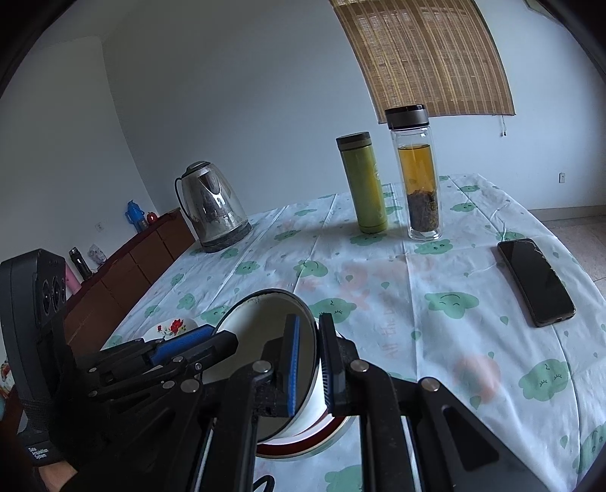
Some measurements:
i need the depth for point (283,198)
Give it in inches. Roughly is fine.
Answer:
Roughly 77 inches from the viewpoint.
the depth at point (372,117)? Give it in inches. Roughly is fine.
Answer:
It's roughly 54 inches from the lens.
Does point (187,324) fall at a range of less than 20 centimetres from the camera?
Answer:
Nope
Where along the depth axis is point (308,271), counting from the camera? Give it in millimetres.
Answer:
It's 387 millimetres away.
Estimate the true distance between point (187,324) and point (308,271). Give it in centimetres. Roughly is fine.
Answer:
Around 21 centimetres, point to point.
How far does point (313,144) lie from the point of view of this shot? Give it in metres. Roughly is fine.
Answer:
About 1.61 metres from the camera.
